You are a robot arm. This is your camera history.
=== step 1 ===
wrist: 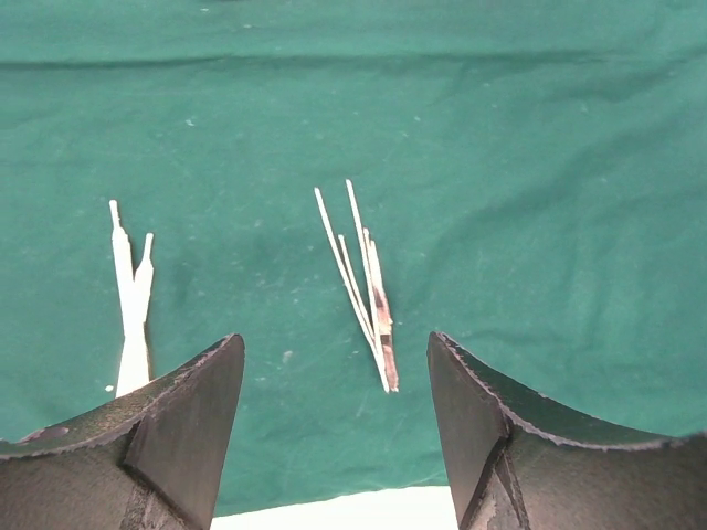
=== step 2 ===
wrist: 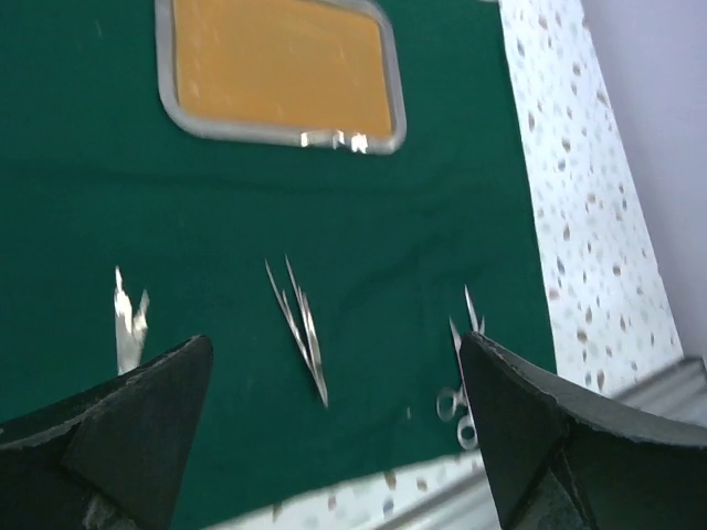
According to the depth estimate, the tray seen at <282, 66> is 446 mm from the camera.
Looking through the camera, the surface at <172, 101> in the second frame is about 389 mm away.
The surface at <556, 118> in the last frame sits 641 mm from the camera.
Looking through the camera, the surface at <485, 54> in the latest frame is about 593 mm away.
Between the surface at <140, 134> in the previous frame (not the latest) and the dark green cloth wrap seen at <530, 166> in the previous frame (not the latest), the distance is 242 mm.
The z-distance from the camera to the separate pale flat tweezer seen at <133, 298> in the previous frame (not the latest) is 269 mm.
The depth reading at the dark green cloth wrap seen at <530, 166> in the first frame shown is 277 mm.
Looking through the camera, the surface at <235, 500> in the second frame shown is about 356 mm away.
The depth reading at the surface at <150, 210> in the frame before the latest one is 262 mm.
